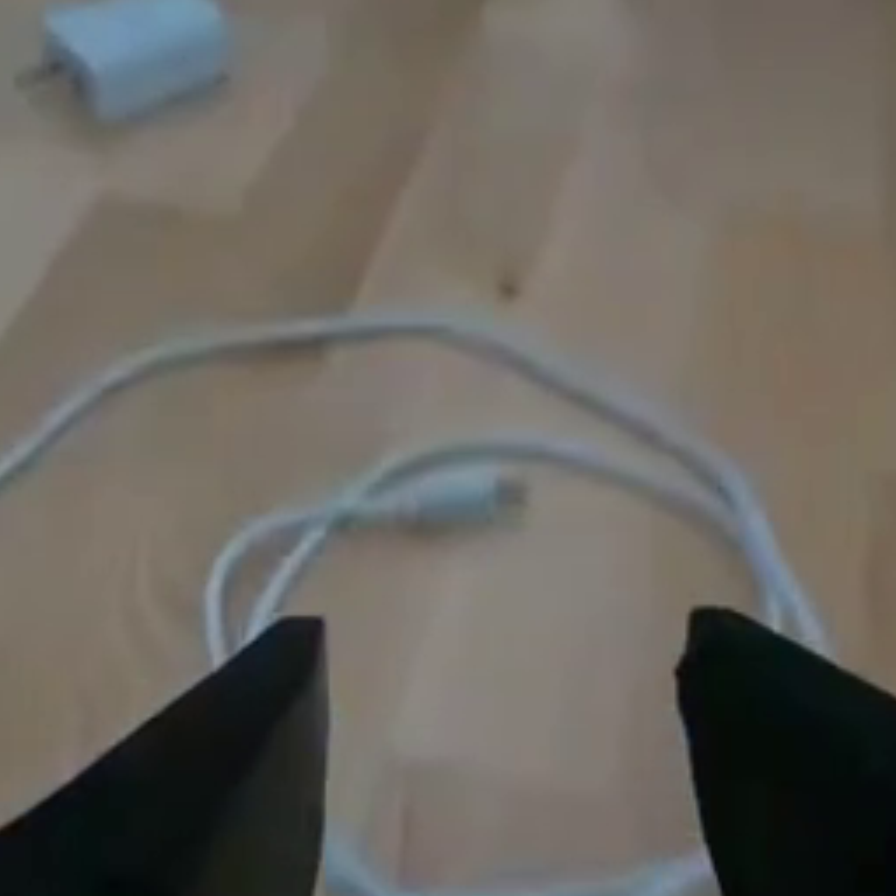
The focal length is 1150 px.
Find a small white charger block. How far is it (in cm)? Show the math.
Position in the image: (138, 40)
Opposite edges: (68, 71), (225, 22)
Apparent size = √((225 - 68)² + (71 - 22)²) = 164 px
True size ≈ 4.8 cm
Depth = focal length × true size / apparent size = 1150 × 4.8 / 164 = 33.7 cm
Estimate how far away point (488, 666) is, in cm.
22.2
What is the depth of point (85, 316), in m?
0.289
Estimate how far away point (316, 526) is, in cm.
24.3
